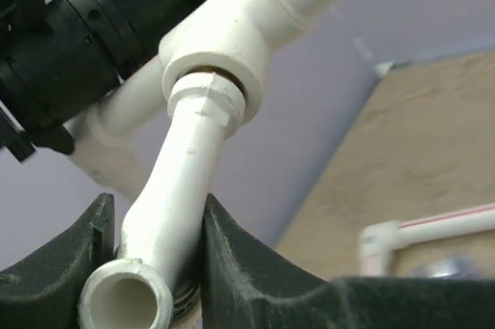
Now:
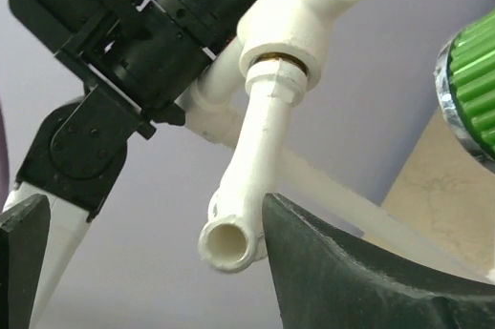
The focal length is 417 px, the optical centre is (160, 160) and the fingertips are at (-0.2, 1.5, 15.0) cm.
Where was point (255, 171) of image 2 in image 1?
[176, 204]
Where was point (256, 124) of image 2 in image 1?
[179, 146]
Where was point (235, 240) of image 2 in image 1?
[137, 301]
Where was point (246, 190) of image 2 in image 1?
[162, 230]
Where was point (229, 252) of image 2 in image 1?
[126, 322]
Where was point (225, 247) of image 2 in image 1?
[119, 313]
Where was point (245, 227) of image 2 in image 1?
[155, 281]
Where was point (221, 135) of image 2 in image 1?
[114, 177]
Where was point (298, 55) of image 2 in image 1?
[240, 75]
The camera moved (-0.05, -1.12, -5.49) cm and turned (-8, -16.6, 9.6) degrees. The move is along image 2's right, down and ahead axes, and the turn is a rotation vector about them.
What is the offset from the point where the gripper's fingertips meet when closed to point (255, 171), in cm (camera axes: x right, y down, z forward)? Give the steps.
Match in image 1: (176, 204)
Lens distortion: small
Corrected for the turn = (176, 204) rotated by (8, 16.6, -9.6) degrees = (304, 132)
Disparity in x = 304 - 255 = 49 px
Pixels from centre = 304 - 160 = 144 px
Depth = (focal length * move right - pixels from centre * move ahead) / disparity = (417 * (-0.05) - 144 * (-5.49)) / 49 = (-20.85 - (-790.56)) / 49 = 769.71 / 49 = 15.7 cm
Right of the camera = (x - centre x) * depth / focal length = (255 - 160) * 15.7 / 417 = 3.6 cm
Down from the camera = (y - centre y) * depth / focal length = (171 - 160) * 15.7 / 417 = 0.4 cm
Offset = (right, down, depth) - fingertips = (3.6, 0.4, 15.7) - (-0.2, 1.5, 15.0) = (3.8, -1.1, 0.7) cm
Would the fingertips close on that exact spot? maybe
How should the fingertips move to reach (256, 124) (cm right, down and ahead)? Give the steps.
Match in image 1: (179, 146)
Lens distortion: small
Corrected for the turn = (179, 146) rotated by (8, 16.6, -9.6) degrees = (298, 71)
Disparity in y = 71 - 124 = -53 px
Pixels from centre = 71 - 160 = -89 px
Depth = (focal length * move down - pixels from centre * move ahead) / disparity = (417 * (-1.12) - (-89) * (-5.49)) / (-53) = (-467.04 - 488.61) / (-53) = -955.65 / (-53) = 18.0 cm
Right of the camera = (x - centre x) * depth / focal length = (256 - 160) * 18.0 / 417 = 4.1 cm
Down from the camera = (y - centre y) * depth / focal length = (124 - 160) * 18.0 / 417 = -1.6 cm
Offset = (right, down, depth) - fingertips = (4.1, -1.6, 18.0) - (-0.2, 1.5, 15.0) = (4.3, -3.1, 3.0) cm
Would the fingertips close on that exact spot? no
